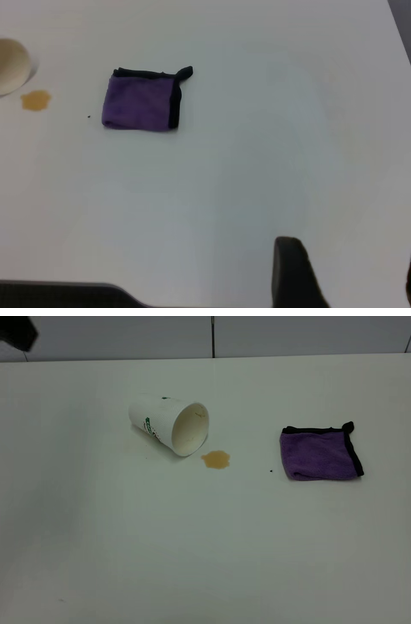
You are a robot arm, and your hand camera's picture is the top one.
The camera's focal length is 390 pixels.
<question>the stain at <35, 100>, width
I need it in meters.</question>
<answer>0.042m</answer>
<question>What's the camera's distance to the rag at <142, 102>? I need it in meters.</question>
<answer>0.580m</answer>
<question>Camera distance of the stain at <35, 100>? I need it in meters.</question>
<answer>0.597m</answer>
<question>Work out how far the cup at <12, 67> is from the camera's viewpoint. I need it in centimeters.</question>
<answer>62.0cm</answer>
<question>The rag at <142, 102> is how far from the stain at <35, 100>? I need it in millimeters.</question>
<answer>165mm</answer>
